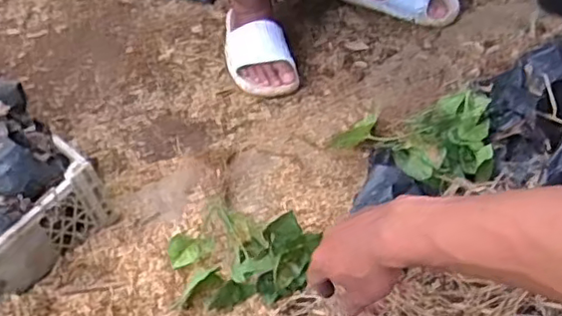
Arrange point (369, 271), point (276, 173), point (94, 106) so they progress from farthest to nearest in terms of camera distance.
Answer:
point (94, 106) > point (276, 173) > point (369, 271)

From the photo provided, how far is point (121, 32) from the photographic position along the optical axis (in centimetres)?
140.2

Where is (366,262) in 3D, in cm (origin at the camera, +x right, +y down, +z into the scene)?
(7.1, 8.6, 50.2)

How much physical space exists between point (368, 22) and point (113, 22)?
0.562 metres

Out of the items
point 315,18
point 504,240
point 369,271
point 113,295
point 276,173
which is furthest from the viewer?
point 315,18

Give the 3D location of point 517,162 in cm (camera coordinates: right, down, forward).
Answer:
(36.6, 0.7, 92.6)

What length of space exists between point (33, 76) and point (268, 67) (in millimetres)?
480

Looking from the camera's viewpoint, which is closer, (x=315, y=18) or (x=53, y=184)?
(x=53, y=184)

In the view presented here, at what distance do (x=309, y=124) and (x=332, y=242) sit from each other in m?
0.602

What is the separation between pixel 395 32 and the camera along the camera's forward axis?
4.402 ft

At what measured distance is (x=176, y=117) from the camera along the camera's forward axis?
1.183 m

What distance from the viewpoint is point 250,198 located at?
1.002 m

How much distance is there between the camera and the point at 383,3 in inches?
54.23

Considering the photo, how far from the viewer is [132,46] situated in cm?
136.2

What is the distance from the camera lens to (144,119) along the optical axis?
118.4 centimetres

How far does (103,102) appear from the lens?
1237 mm

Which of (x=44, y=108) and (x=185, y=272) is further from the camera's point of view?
(x=44, y=108)

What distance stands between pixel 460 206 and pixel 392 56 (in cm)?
87.0

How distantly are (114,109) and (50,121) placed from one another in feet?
0.397

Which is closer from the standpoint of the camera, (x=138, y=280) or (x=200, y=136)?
(x=138, y=280)

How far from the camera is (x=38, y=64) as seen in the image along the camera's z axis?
4.400 ft

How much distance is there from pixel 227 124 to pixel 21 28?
0.574m

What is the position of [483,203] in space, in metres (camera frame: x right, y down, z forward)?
(0.143, 0.032, 0.422)
